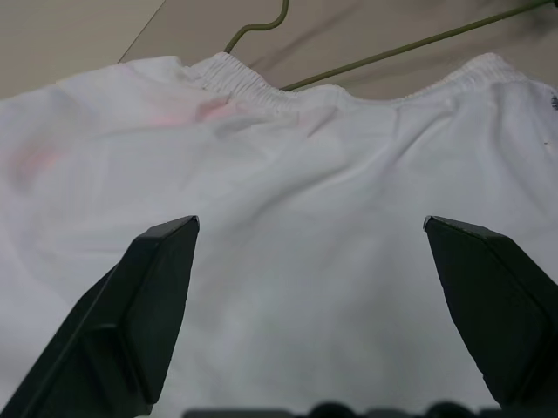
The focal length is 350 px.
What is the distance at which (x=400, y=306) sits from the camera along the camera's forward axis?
0.16 m

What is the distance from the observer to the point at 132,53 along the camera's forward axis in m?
0.33

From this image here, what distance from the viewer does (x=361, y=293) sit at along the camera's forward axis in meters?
0.16

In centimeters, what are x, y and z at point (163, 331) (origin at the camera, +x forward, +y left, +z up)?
(7.3, 2.5, -2.6)

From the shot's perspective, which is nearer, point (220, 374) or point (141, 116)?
point (220, 374)

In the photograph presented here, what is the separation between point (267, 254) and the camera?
0.18 m

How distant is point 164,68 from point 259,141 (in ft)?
0.40

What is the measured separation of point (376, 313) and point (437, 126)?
0.12 m

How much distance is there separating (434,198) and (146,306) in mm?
165

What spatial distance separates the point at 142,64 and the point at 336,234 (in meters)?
0.22

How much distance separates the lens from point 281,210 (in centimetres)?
18.9

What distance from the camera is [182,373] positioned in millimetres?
150

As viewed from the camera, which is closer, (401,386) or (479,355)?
(479,355)

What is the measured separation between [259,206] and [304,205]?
0.03m

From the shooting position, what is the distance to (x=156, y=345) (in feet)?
0.23

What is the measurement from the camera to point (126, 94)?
0.26 meters

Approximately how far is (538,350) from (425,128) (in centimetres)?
17.6

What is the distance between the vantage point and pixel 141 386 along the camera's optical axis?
0.07m

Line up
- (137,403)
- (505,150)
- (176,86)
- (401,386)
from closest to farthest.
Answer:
(137,403) < (401,386) < (505,150) < (176,86)

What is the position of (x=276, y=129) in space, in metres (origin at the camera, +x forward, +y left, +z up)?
(0.220, 0.002, 0.051)

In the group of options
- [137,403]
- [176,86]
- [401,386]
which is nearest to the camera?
[137,403]

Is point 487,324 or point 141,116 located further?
point 141,116

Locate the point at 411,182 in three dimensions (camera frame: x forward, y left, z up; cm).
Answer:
(19.3, -7.3, 1.5)
